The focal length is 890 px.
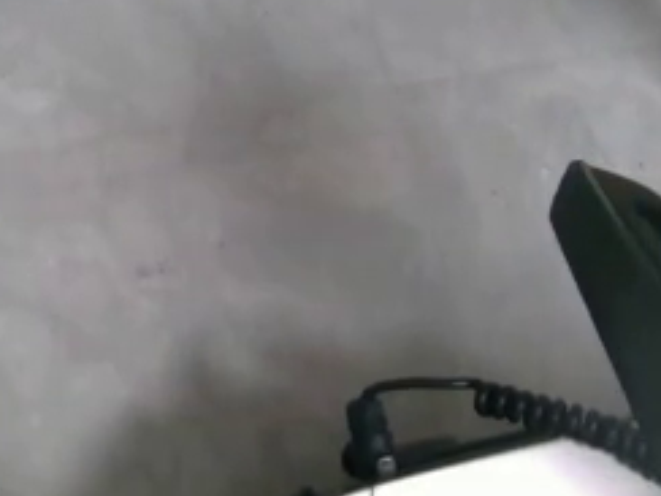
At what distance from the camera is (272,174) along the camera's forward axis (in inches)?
31.23

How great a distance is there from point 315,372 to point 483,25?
0.373 meters

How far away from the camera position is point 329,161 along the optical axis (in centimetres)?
80.8

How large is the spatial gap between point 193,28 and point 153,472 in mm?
398

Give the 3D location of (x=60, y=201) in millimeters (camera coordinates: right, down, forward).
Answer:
(-235, -40, 744)

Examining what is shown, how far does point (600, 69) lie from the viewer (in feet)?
2.936

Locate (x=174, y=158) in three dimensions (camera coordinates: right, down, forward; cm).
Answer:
(-14.0, -8.0, 77.6)

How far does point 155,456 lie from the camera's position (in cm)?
70.9

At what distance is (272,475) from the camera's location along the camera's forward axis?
725 millimetres

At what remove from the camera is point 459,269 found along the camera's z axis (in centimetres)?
80.9

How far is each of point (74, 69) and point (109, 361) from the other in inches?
10.43

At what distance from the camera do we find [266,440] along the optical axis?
732mm

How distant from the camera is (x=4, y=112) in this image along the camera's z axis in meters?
0.745

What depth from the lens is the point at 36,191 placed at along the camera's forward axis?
741mm

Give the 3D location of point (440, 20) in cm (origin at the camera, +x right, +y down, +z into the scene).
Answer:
(9.9, -21.6, 86.8)

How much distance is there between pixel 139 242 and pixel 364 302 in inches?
7.90

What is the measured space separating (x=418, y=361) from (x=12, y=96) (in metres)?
0.423

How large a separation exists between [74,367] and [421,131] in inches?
14.87
